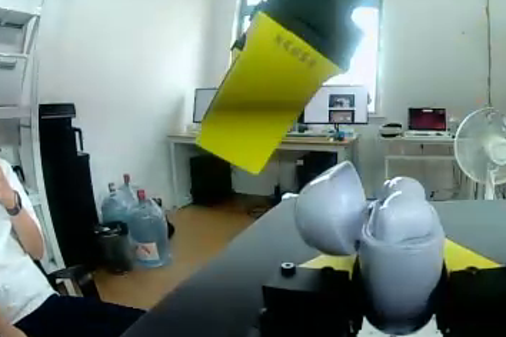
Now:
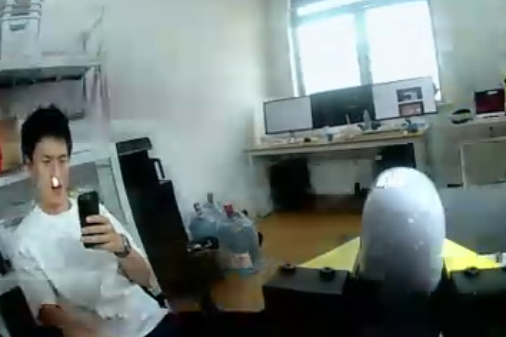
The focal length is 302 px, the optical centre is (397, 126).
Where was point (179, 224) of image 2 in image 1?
[90, 203]
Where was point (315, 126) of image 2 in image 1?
hidden
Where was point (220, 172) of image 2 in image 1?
[139, 154]
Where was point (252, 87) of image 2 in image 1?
[187, 72]
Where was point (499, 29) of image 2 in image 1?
[447, 47]
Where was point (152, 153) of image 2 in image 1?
[75, 122]
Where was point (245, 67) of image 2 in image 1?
[183, 49]
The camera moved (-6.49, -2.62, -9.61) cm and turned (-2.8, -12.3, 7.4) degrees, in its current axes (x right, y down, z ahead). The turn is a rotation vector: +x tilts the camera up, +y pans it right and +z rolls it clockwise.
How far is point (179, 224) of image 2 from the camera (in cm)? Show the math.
Same point in image 1: (90, 203)
Lens distortion: too large to triangulate
Depth by eye: about 150.7 cm
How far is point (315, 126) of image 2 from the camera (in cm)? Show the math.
Same point in image 1: hidden, so can't triangulate
Depth by eye: about 281.1 cm
